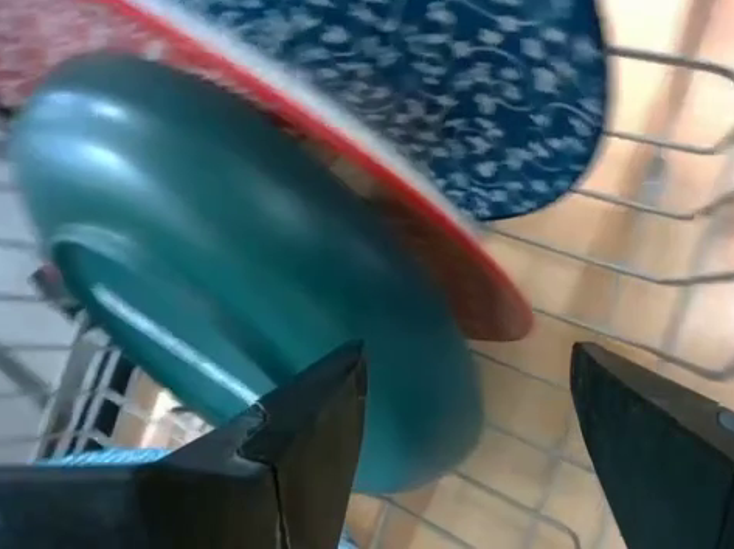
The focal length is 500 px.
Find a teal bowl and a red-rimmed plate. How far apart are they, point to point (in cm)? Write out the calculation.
Teal bowl: at (236, 269), depth ≈ 12.0 cm
Red-rimmed plate: at (5, 34), depth ≈ 15.2 cm
Difference in the image plane ≈ 11.0 cm
Depth difference = 15.2 - 12.0 = 3.2 cm
Distance = √(difference in the image plane² + depth difference²) = √(11.0² + 3.2²) = 11.5 cm
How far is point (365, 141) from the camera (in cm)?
10.7
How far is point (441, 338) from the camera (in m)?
0.137
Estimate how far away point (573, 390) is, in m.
0.105
